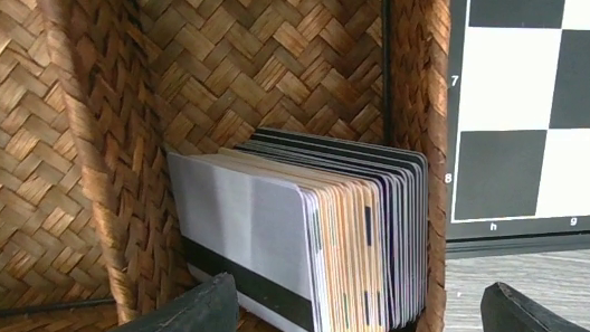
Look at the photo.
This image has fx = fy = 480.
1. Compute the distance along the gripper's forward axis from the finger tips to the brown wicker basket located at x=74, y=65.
20 mm
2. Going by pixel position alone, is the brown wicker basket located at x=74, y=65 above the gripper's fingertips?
yes
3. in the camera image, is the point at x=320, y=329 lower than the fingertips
yes
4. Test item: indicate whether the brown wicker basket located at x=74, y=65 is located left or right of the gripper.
left
